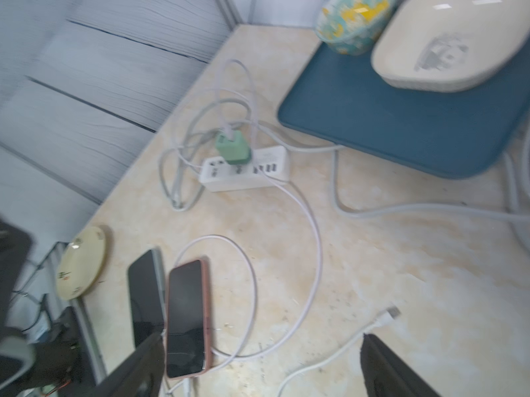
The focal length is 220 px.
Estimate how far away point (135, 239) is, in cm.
45.1
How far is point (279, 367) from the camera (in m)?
0.260
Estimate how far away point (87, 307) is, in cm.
44.2
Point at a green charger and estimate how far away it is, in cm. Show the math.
Position in the image: (234, 151)
Opposite edges: (220, 155), (245, 139)
Apparent span = √((245 − 220)² + (155 − 139)²) = 30 px
True span ≈ 4.5 cm
Depth = focal length × true span / apparent span = 220 × 4.5 / 30 = 33.0 cm
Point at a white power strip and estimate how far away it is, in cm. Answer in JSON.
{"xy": [246, 168], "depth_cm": 35.3}
